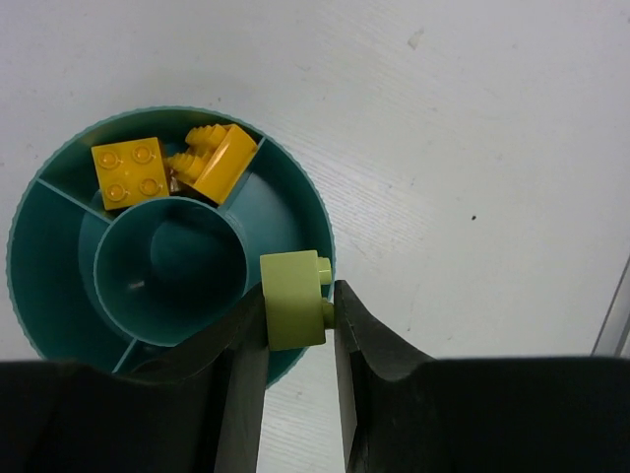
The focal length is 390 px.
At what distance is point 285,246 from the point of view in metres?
0.262

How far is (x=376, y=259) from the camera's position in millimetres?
306

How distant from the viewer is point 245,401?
0.090m

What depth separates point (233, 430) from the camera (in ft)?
0.253

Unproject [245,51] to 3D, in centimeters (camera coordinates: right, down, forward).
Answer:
(-5.1, -13.5, 27.8)

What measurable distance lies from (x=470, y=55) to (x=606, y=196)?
181 mm

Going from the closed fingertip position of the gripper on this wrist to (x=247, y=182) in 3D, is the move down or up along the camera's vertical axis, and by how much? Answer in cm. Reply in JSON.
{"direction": "up", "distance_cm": 5.7}

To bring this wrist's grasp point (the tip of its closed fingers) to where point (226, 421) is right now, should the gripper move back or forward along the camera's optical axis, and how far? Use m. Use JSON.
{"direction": "back", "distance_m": 0.078}

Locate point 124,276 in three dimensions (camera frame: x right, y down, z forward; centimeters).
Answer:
(-9.5, 1.8, 19.0)

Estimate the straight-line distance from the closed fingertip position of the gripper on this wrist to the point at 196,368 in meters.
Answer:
0.079

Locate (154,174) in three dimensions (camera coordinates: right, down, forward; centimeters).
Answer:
(-8.1, -3.2, 19.4)

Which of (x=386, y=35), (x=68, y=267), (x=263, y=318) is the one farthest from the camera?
(x=386, y=35)

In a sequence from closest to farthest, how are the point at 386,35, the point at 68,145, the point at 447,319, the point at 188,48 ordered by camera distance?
the point at 68,145
the point at 188,48
the point at 386,35
the point at 447,319

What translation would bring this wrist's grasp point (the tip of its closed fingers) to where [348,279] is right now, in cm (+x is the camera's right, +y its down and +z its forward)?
(3.0, 1.2, 15.3)

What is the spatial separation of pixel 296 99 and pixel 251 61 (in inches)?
1.62

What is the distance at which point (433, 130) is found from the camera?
311mm

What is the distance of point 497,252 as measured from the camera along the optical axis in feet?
1.076

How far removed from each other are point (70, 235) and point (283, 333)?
157 mm

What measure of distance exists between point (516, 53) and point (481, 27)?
3.8 cm

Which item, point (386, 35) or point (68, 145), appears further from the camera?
point (386, 35)

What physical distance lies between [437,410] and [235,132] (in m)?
0.151

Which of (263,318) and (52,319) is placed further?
(52,319)

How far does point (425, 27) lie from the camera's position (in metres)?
0.305

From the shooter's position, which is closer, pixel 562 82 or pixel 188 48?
pixel 188 48

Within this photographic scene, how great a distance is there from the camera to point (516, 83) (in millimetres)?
324

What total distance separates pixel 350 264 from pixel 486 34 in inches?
8.64

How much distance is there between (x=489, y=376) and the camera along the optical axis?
3.3cm
